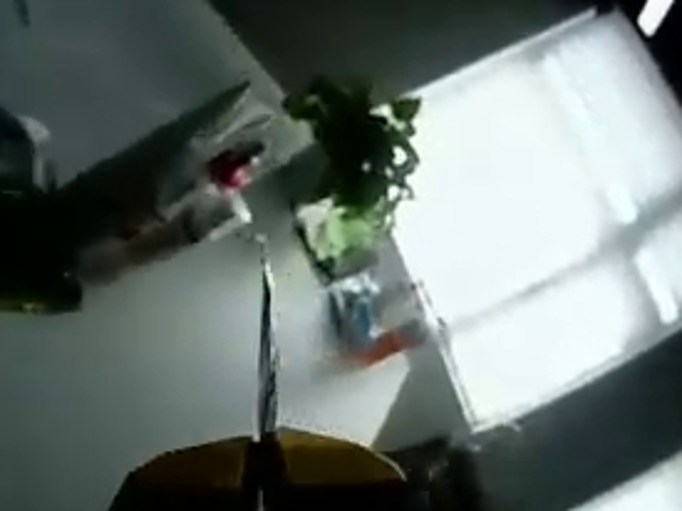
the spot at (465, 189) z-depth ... 2.63 m
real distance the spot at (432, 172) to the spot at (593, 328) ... 1.17 m
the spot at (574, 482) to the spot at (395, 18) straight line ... 2.64 m
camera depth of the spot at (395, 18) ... 2.63 m
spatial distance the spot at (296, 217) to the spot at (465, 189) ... 1.65 m
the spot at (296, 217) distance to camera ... 1.18 m
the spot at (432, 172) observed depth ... 2.66 m
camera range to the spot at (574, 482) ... 2.39 m
